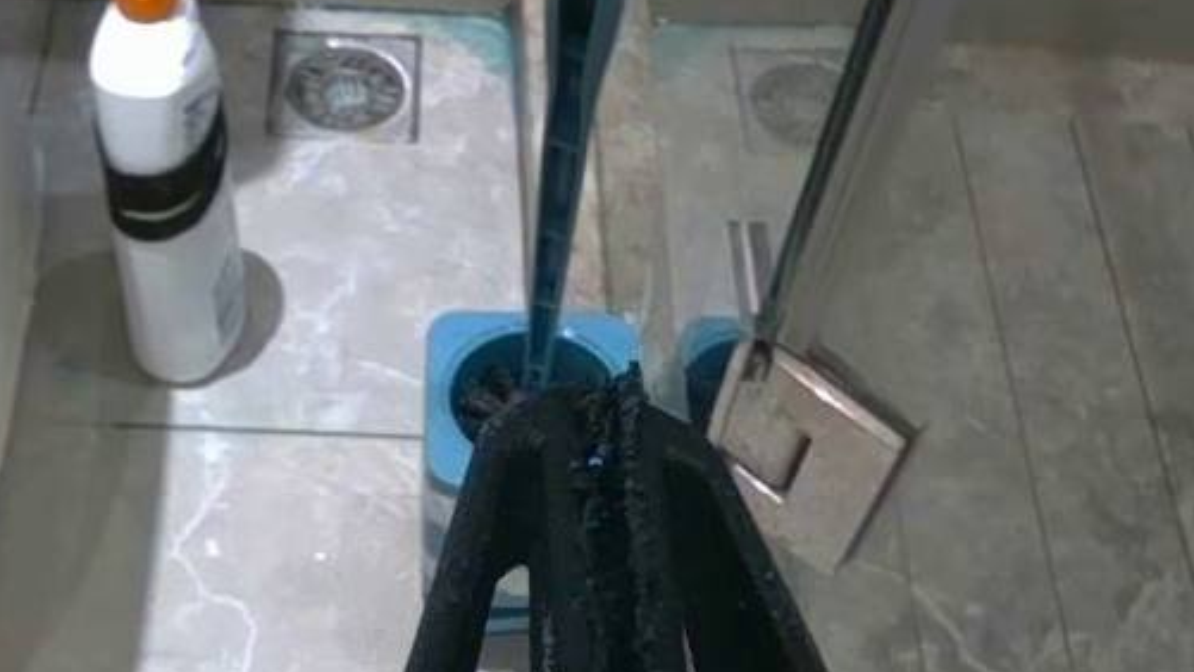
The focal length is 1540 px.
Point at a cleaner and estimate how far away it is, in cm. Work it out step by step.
Position in the image: (163, 141)
Endpoints: (106, 167), (226, 150)
Size in the image = √((226 - 106)² + (167 - 150)²) = 121 px
Actual size ≈ 5.7 cm
Depth = focal length · actual size / size in the image = 1540 · 5.7 / 121 = 72.5 cm
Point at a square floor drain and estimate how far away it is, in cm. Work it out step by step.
Position in the image: (344, 70)
Endpoints: (274, 83), (414, 89)
Size in the image = √((414 - 274)² + (89 - 83)²) = 140 px
Actual size ≈ 8.4 cm
Depth = focal length · actual size / size in the image = 1540 · 8.4 / 140 = 92.4 cm
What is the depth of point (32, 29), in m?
0.925
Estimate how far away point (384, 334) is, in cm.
84.3
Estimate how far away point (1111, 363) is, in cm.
40.6
